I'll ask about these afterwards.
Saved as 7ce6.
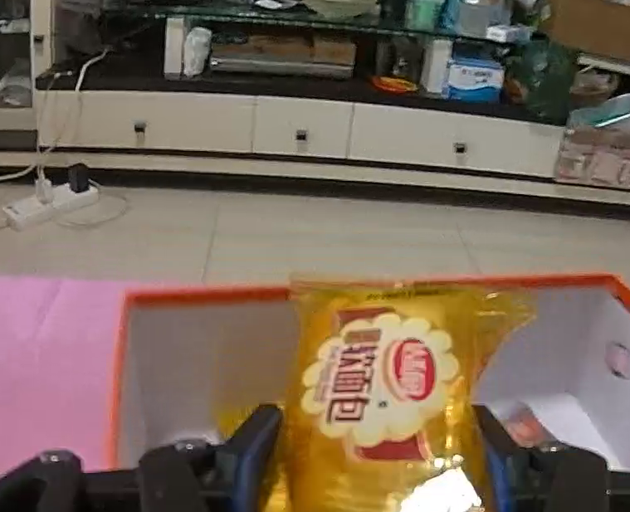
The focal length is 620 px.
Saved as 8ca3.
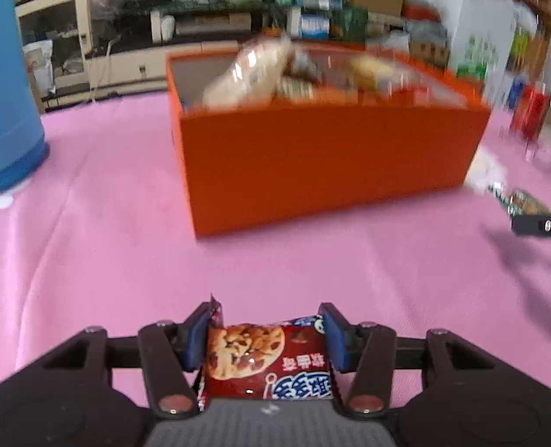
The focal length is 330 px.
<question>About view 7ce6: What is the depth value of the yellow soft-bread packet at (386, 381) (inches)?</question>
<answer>around 5.2 inches</answer>
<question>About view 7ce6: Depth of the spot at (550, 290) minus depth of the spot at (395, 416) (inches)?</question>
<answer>around 8.3 inches</answer>
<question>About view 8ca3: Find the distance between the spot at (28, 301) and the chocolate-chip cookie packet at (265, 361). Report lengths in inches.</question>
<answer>around 7.5 inches</answer>
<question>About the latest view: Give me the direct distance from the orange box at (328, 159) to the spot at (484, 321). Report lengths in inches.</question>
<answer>around 6.6 inches</answer>
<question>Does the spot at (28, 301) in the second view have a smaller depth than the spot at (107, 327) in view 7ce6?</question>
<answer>yes</answer>
